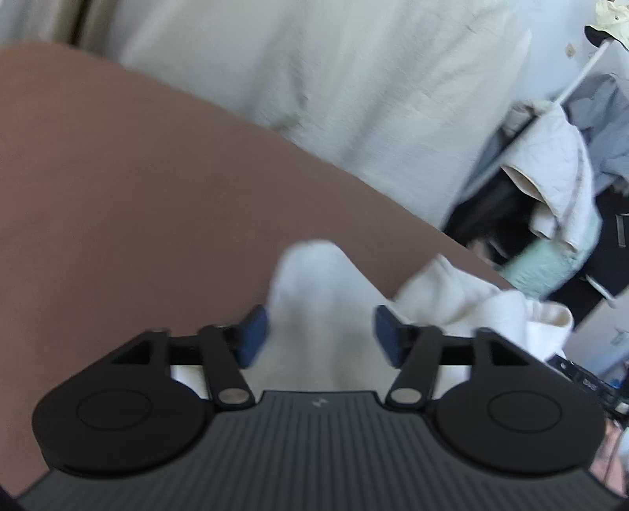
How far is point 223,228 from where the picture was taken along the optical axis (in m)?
0.20

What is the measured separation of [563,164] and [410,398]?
0.93m

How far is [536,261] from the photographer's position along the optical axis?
3.000 ft

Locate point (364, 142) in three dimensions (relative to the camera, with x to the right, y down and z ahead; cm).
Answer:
(9.8, -22.7, 58.5)

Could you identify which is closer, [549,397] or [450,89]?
[549,397]

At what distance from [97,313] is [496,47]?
2.658 feet

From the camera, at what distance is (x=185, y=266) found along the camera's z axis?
16.6 cm

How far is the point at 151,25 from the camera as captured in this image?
400mm

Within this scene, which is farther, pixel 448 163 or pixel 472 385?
pixel 448 163

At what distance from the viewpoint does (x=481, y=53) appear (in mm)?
476

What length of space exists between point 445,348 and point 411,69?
0.59m

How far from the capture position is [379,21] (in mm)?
413

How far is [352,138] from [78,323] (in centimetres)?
55.5

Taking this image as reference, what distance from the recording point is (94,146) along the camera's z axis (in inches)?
6.58

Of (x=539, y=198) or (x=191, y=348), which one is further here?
(x=539, y=198)

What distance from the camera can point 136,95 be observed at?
0.23 meters

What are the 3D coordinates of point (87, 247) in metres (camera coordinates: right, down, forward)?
(-0.131, -0.002, 0.129)
